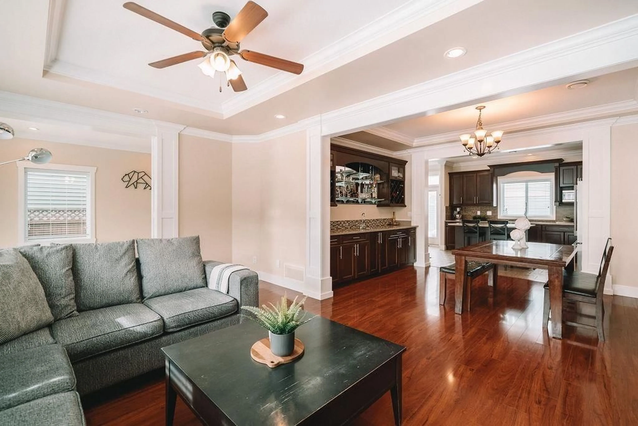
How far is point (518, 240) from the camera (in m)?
3.852
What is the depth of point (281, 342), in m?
1.528
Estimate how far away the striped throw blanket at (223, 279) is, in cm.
278.5
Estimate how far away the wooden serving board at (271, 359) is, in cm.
155.0
